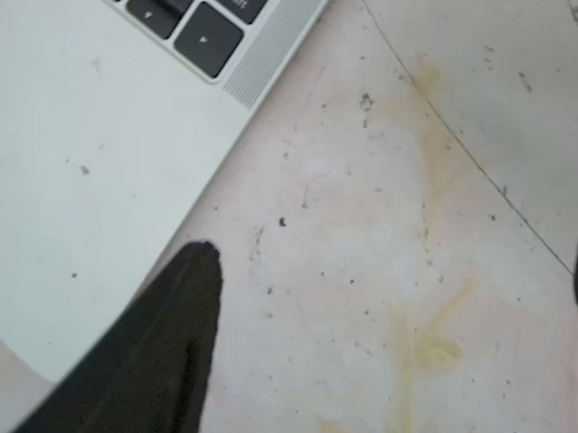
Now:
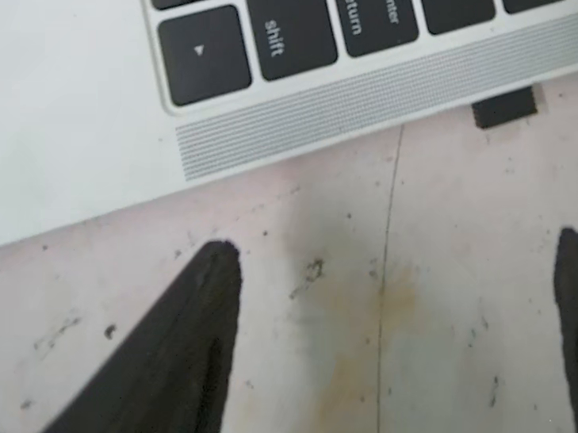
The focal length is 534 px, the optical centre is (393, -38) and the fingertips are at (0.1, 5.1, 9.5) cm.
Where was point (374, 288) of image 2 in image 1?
[408, 84]
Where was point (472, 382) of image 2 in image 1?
[508, 86]
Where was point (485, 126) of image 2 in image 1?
out of view
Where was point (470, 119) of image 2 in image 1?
out of view
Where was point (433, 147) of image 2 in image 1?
out of view
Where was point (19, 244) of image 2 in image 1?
[195, 216]
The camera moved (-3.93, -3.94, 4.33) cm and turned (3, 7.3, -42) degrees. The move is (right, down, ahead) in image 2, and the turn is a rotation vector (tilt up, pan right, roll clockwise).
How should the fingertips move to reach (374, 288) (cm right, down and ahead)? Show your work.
Same point in image 1: (408, 84)
Lens distortion: small
Corrected for the turn = (408, 84) rotated by (-3, -7.3, 42) degrees = (247, 67)
Shift in y = 67 - 288 = -221 px
Pixels from centre = 67 - (-38) = 105 px
Depth = (focal length * move down - pixels from centre * move ahead) / shift = (534 * (-3.94) - 105 * 4.33) / (-221) = (-2103.96 - 454.65) / (-221) = -2558.61 / (-221) = 11.6 cm
Right of the camera ≈ -0.4 cm
Down from the camera ≈ 6.6 cm
From the fingertips = (right, down, depth) - fingertips = (-0.4, 6.6, 11.6) - (0.1, 5.1, 9.5) = (-0.5, 1.5, 2.1) cm
Between the fingers? no
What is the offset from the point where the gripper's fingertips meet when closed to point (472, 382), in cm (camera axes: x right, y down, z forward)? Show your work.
Same point in image 1: (508, 86)
Lens distortion: small, but non-square pixels can throw off triangulation
Estimated depth ≈ 12.5 cm
Right of the camera ≈ 1.9 cm
Down from the camera ≈ 9.2 cm
From the fingertips = (right, down, depth) - fingertips = (1.9, 9.2, 12.5) - (0.1, 5.1, 9.5) = (1.8, 4.1, 3.0) cm
Between the fingers? no
